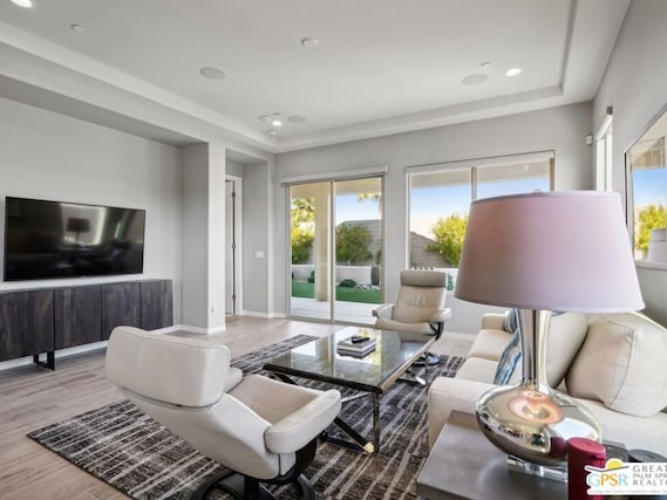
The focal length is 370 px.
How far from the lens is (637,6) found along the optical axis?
7.98 ft

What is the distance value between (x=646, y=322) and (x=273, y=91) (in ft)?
13.1

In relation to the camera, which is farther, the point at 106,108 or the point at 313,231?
the point at 313,231

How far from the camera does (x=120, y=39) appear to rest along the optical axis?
3086mm

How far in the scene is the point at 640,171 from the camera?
2282 millimetres

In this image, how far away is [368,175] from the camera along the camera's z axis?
569 centimetres

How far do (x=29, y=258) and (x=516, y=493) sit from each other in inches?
177

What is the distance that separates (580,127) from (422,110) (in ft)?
6.05

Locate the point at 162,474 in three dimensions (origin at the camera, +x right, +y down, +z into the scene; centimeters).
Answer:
(-93, 122, 196)

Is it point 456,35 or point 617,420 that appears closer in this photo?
point 617,420

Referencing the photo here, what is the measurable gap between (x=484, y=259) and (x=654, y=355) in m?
0.81

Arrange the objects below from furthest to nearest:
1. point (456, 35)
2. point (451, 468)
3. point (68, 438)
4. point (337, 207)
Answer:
point (337, 207) > point (456, 35) > point (68, 438) > point (451, 468)

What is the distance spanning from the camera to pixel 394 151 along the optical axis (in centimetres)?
553

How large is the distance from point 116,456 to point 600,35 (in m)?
4.59

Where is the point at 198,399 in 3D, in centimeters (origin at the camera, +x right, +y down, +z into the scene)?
(-44, 49, 120)

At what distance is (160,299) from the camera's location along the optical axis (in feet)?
15.4

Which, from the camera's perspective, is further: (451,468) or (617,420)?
(617,420)

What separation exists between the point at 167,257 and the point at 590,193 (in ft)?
17.6

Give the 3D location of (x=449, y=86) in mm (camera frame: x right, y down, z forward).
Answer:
(1301, -1849, 4230)

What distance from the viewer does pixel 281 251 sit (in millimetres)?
6501

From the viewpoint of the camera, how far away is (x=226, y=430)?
1287 millimetres

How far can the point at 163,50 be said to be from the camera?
3292 mm

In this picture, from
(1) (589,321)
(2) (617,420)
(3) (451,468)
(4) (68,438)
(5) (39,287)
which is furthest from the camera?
(5) (39,287)
